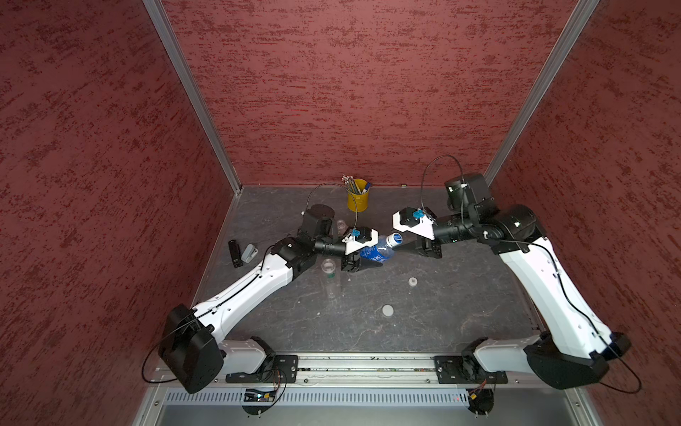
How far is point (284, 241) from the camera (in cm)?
57.6
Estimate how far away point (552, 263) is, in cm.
40.6
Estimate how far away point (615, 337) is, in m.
0.388
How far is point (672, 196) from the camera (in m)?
0.537
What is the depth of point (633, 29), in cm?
61.1
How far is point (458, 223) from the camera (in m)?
0.505
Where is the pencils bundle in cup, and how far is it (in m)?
(350, 182), 1.016 m
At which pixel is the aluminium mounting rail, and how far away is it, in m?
(301, 370), 0.762 m
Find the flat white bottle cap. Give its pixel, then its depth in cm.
(388, 310), 86.8 cm
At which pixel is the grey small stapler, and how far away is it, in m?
(250, 252), 0.971 m
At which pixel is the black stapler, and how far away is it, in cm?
(235, 251), 97.1 cm
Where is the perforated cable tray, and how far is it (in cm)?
(353, 398), 71.5 cm
